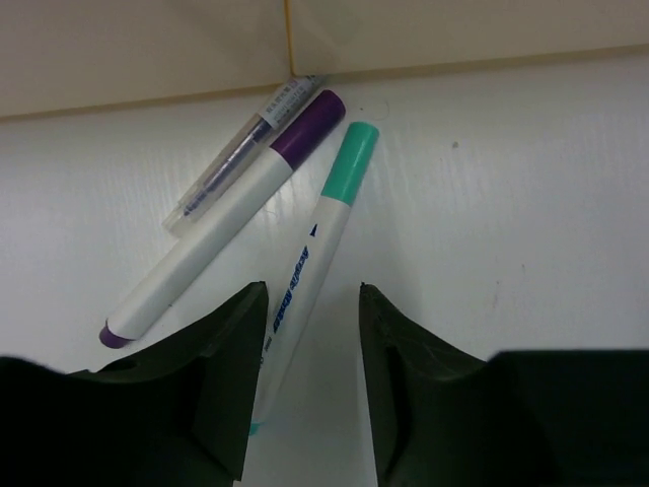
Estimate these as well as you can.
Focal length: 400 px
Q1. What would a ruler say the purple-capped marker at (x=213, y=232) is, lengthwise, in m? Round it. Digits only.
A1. 0.12

